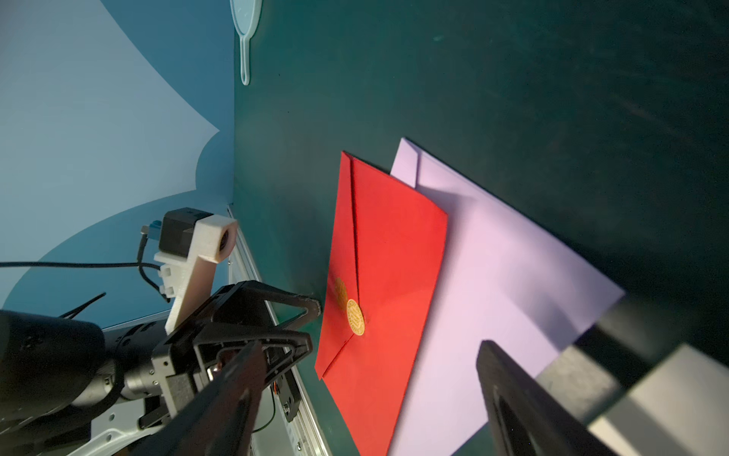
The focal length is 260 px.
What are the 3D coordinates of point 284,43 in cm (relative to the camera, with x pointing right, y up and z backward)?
(-8.0, 15.8, -25.6)

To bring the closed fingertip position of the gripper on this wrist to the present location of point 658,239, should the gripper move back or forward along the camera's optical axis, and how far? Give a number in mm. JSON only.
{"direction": "back", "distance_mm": 21}

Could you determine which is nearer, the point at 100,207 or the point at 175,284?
the point at 175,284

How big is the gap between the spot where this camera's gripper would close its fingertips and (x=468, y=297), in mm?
59

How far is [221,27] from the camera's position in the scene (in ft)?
1.293

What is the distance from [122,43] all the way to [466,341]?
0.534m

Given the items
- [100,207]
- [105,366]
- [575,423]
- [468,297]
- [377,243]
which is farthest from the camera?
[100,207]

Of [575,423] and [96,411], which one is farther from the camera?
[96,411]

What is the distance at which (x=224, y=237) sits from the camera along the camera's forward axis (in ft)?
0.669

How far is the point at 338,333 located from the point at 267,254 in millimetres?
207

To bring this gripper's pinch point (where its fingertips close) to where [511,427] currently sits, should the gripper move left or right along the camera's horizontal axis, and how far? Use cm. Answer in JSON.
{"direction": "right", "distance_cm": 4.6}

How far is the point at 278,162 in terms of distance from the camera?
0.310m

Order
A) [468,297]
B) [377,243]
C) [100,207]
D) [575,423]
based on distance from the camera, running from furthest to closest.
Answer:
1. [100,207]
2. [377,243]
3. [468,297]
4. [575,423]

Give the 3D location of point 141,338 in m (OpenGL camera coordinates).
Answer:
(-0.186, -0.097, -0.212)

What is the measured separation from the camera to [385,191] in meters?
0.161

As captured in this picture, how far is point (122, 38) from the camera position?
35.5 cm

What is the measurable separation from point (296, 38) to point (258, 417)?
0.662m

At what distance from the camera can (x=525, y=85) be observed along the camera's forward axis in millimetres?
96

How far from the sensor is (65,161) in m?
0.397

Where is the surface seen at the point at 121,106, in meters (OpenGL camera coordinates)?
(-0.377, 0.152, -0.395)

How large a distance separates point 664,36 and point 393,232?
0.123 meters

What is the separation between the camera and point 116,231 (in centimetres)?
48.9

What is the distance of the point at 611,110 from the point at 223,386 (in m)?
0.139

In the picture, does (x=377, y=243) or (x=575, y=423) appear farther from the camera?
(x=377, y=243)

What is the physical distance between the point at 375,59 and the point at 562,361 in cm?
16.7

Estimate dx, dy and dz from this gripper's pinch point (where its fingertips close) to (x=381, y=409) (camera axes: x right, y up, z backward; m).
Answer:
(0.012, -0.086, -0.095)

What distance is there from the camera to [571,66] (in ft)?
0.277
